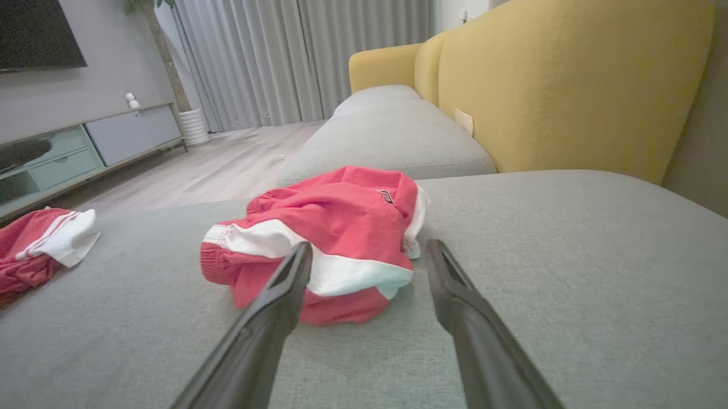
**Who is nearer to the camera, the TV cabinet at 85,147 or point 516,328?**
Point 516,328, I think.

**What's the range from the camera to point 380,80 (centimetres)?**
Estimated at 267.8 centimetres.

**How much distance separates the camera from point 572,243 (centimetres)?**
Looks like 26.6 centimetres.

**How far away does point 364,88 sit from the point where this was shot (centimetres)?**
That's 273.9 centimetres.

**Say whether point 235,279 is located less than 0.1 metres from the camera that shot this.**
no

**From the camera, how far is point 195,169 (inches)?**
88.4 inches or so.

